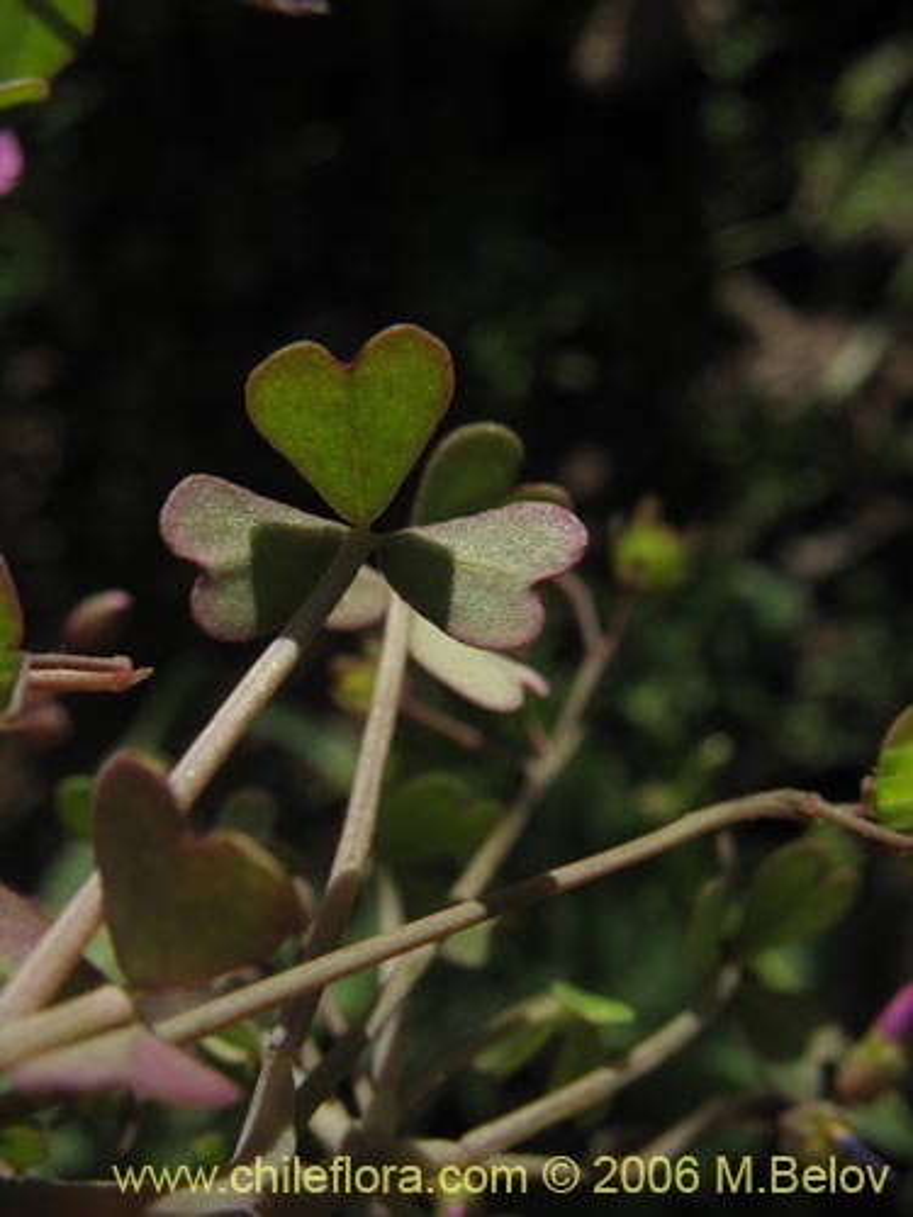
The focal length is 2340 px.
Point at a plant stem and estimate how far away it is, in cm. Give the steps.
Position in the image: (339, 872)
Edge pixels: (247, 1154), (407, 609)
Size in pixels = √((407 - 247)² + (1154 - 609)²) = 568 px
Real size ≈ 2.5 cm
Depth = focal length × real size / size in pixels = 2340 × 2.5 / 568 = 10.3 cm
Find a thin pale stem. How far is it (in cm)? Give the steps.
Position in the image: (551, 746)
Edge pixels: (471, 899), (626, 597)
Size in pixels = √((626 - 471)² + (899 - 597)²) = 339 px
Real size ≈ 2.1 cm
Depth = focal length × real size / size in pixels = 2340 × 2.1 / 339 = 14.5 cm
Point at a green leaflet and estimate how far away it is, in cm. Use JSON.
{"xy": [354, 414], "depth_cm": 10.2}
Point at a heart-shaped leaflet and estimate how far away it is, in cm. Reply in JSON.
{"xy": [181, 884], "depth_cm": 8.8}
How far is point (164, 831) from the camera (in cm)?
8.8
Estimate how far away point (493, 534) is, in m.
0.10
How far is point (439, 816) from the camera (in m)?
0.13
